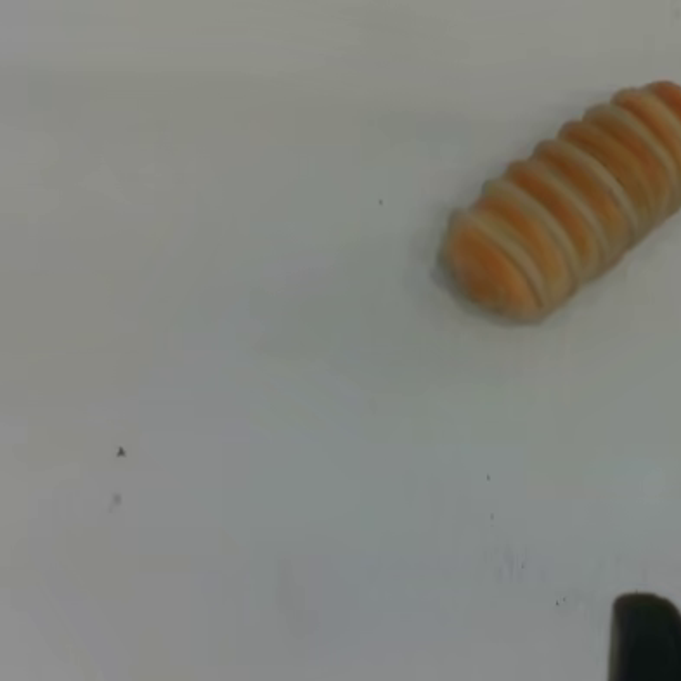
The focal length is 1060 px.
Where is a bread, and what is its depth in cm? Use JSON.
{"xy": [584, 201], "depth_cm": 46.4}
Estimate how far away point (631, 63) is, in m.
0.541
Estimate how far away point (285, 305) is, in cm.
47.0
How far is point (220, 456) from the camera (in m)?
0.444
